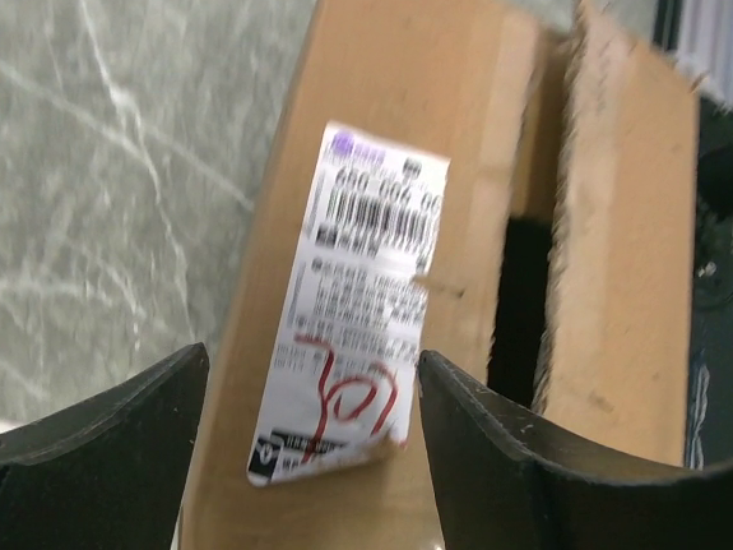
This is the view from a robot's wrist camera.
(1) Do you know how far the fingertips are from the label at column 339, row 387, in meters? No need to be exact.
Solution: 0.02 m.
